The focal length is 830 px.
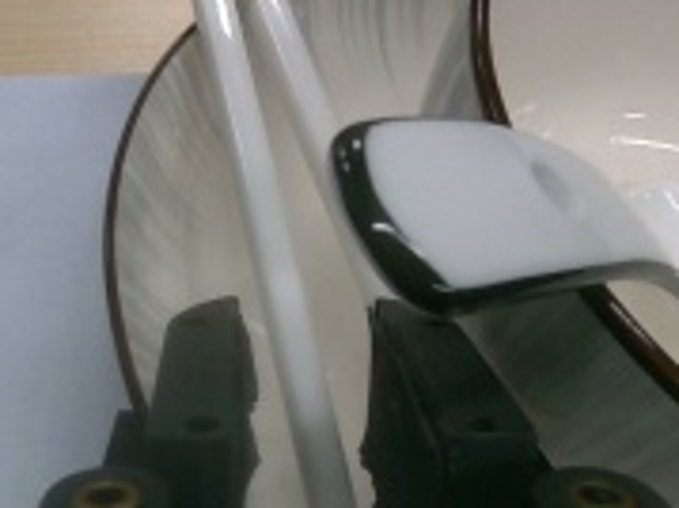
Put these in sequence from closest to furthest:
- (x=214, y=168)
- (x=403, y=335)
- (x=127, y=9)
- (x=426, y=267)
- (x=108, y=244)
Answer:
(x=426, y=267)
(x=403, y=335)
(x=108, y=244)
(x=214, y=168)
(x=127, y=9)

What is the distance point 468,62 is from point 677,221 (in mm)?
71

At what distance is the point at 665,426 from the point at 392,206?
4.1 cm

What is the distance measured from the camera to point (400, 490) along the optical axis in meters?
0.080

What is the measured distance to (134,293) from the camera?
0.119 meters

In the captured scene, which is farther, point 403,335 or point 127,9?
point 127,9

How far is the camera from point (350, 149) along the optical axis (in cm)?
6.5

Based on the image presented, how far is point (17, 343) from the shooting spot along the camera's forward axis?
13.9cm

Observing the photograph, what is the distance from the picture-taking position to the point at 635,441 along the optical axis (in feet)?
0.288

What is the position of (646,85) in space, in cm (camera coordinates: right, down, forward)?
(5.2, -2.8, 15.1)

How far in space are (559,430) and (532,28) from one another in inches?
2.75

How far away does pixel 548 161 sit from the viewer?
0.251 feet

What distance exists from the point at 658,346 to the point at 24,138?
5.15 inches

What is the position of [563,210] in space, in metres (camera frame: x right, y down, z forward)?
(0.018, -0.003, 0.072)

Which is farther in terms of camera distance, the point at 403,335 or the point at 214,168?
the point at 214,168

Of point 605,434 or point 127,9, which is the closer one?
point 605,434

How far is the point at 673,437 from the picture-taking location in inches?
3.31

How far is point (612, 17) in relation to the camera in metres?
0.140

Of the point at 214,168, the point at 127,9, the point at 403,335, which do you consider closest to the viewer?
the point at 403,335

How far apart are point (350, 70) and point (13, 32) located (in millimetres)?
96

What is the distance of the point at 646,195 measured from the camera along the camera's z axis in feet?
0.507

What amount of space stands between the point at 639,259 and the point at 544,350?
1.3cm

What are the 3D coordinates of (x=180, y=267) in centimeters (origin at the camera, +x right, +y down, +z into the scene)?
(-2.7, 0.2, 13.9)
